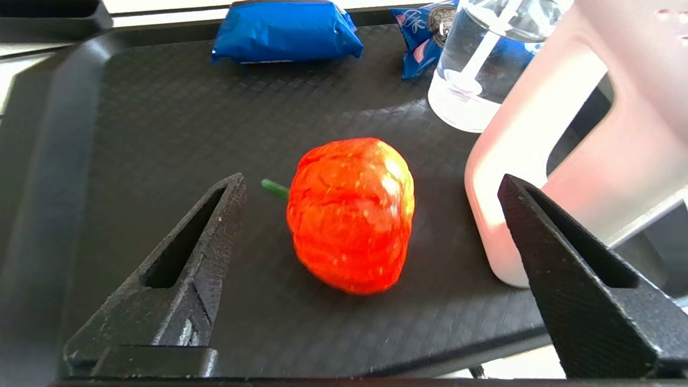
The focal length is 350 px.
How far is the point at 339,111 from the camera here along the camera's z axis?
275 mm

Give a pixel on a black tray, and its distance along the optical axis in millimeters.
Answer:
[160,123], 253 millimeters

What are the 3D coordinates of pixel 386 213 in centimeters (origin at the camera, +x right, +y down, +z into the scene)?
(1.8, 1.0, 15.5)

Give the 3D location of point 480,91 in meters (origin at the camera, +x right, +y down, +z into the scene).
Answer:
(0.095, -0.070, 0.246)

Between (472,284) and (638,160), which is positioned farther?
(472,284)

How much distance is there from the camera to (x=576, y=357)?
78 mm

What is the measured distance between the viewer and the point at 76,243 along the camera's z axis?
205mm

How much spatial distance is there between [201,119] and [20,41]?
17.8cm

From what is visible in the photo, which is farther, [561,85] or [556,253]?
[561,85]

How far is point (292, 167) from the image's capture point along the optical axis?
0.804 ft

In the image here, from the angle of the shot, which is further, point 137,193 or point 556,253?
point 137,193

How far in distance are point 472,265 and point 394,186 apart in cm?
9.6

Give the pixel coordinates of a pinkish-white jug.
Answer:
[564, 134]

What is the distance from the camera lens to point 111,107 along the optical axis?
10.10 inches

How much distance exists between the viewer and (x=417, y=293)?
20.6 centimetres

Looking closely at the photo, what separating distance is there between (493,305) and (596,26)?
14.9cm

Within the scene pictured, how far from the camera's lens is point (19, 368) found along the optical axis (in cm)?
16.2

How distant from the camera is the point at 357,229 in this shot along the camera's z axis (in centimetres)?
15.0

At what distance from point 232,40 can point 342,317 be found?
205 millimetres

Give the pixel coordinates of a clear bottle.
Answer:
[484, 64]
